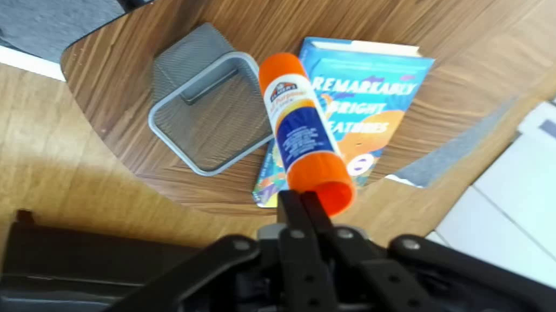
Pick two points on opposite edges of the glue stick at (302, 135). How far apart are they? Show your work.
Physical span ≈ 2.4 cm
Opposite edges: (277, 147), (325, 126)
Span in the image = √((325 - 277)² + (147 - 126)²) = 52 px
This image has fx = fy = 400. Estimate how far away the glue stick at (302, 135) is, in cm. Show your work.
Depth = focal length · physical span / span in the image = 400 · 2.4 / 52 = 18.5 cm
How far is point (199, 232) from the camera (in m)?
2.031
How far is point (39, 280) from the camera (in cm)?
141.5
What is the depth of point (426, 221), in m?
2.449
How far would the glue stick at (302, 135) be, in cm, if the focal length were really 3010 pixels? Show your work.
Depth = focal length · physical span / span in the image = 3010 · 2.4 / 52 = 138.9 cm
